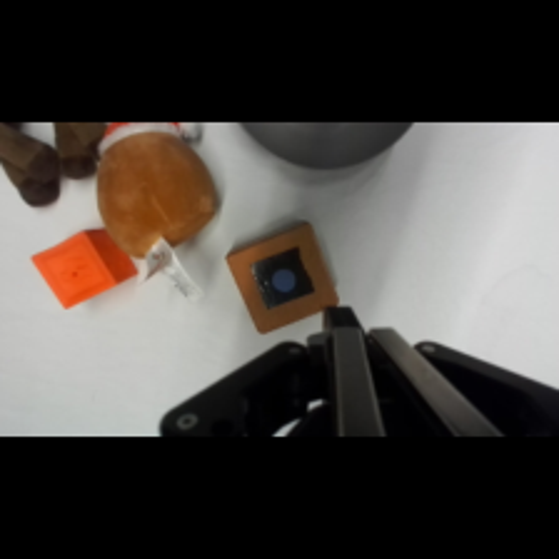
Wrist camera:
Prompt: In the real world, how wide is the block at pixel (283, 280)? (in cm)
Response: 8.4cm

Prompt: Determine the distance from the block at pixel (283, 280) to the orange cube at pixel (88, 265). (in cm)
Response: 18.1cm

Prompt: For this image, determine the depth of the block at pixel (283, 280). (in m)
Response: 0.298m

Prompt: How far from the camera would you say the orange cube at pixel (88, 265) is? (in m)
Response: 0.278m

